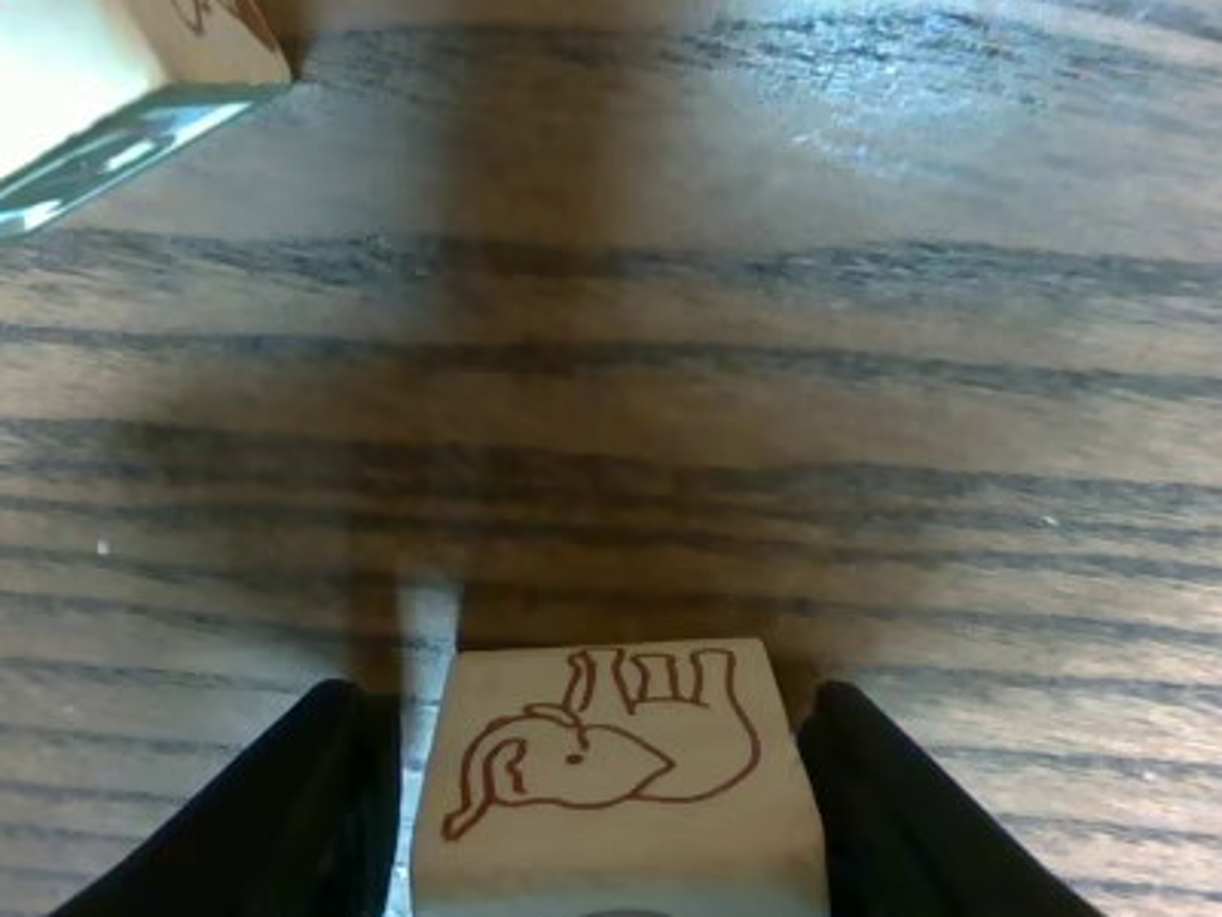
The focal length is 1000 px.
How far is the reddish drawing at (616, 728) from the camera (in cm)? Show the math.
Actual span: about 2.4 cm
Edges: (466, 752), (744, 709)
Span in pixels = sqrt((744 - 466)^2 + (752 - 709)^2) = 281 px
Depth = focal length * actual span / span in pixels = 1000 * 2.4 / 281 = 8.5 cm
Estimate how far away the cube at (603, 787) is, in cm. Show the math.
Actual span: about 3.0 cm
Edges: (426, 787), (808, 787)
Span in pixels = 808 - 426 = 382 px
Depth = focal length * actual span / span in pixels = 1000 * 3.0 / 382 = 7.9 cm
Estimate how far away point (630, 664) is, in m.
0.091
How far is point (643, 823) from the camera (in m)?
0.073
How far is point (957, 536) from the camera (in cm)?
9.4
